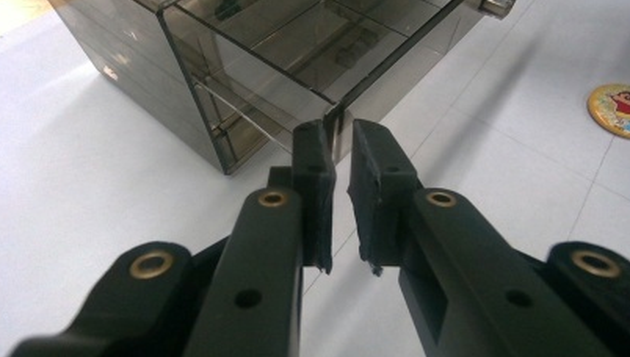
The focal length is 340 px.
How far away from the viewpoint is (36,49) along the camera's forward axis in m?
0.254

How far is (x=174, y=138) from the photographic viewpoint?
0.693 feet

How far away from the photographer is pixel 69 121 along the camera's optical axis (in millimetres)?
219

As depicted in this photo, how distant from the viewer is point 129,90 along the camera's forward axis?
0.209m

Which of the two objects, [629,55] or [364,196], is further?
[629,55]

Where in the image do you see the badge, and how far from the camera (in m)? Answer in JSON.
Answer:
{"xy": [621, 110], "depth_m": 0.216}

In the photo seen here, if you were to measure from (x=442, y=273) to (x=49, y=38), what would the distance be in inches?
12.85

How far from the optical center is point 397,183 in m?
0.083

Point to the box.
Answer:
(257, 47)

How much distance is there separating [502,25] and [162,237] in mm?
289

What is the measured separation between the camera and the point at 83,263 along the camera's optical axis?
171 mm

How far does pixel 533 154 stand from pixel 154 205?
0.225 m

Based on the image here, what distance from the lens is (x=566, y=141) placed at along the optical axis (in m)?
0.212

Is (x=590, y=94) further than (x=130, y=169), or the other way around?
(x=590, y=94)

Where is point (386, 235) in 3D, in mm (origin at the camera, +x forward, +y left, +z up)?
(89, -19, -15)

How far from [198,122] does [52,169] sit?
4.31 inches

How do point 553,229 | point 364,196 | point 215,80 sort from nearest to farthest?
point 364,196 < point 215,80 < point 553,229

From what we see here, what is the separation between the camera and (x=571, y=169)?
20.1 cm

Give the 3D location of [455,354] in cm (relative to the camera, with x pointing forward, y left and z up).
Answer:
(6.1, -2.5, -3.2)
